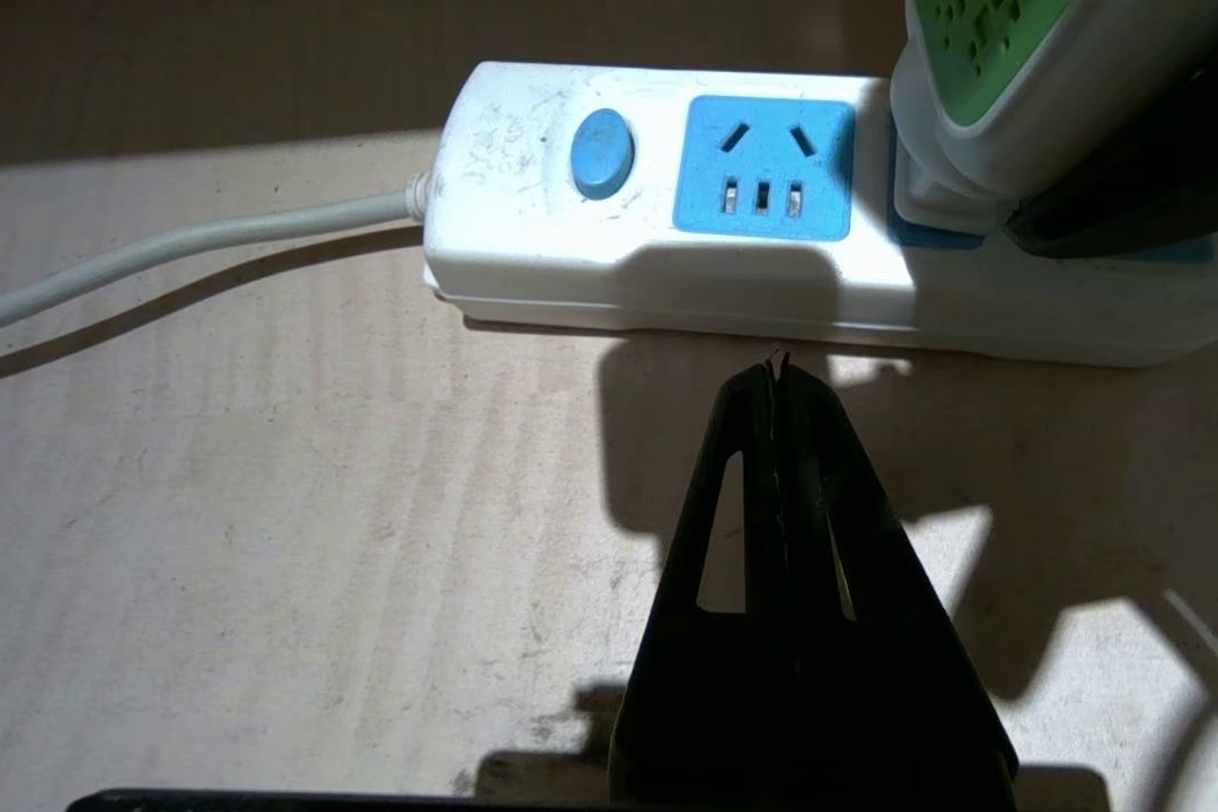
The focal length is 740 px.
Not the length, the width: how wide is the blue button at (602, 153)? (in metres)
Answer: It's about 0.013 metres across.
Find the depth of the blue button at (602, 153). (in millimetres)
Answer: 140 millimetres from the camera.
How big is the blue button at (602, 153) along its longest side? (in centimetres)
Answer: 1.8 centimetres end to end.
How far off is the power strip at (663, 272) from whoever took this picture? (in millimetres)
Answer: 141 millimetres or so.
